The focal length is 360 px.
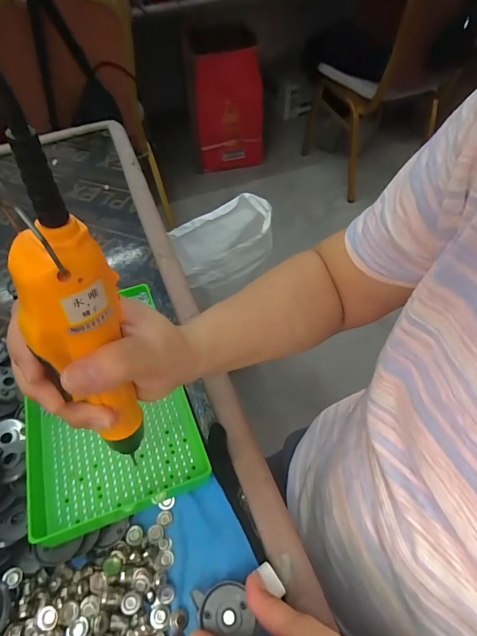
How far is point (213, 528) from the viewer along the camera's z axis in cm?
31.1

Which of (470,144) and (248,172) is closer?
(470,144)

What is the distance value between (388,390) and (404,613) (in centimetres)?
16.8

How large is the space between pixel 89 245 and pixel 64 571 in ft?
0.927

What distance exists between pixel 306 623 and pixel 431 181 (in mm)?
302

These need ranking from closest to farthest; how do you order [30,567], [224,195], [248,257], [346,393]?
[30,567]
[248,257]
[346,393]
[224,195]

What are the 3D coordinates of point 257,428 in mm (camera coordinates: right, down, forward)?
(54, 309, 1002)

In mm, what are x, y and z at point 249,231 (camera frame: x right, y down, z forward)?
(24, -186, 786)

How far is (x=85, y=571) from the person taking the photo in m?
0.287

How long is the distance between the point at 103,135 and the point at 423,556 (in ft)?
2.847

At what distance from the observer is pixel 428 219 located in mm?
252

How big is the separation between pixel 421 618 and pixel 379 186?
222.3 cm

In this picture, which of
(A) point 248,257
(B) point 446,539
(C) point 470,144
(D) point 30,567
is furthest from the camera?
(A) point 248,257

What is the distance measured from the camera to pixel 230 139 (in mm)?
2271

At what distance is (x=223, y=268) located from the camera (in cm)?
71.4

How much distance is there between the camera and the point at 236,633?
25.1 centimetres

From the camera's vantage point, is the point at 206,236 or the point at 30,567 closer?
the point at 30,567

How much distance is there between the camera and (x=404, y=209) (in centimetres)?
27.2

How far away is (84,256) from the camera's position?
0.145 metres

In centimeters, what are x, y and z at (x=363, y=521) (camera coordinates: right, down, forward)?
(10.6, 17.4, 30.6)

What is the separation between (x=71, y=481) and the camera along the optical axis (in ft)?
1.053

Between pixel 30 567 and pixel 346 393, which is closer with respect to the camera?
pixel 30 567

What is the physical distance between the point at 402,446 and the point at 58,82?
3.901 ft
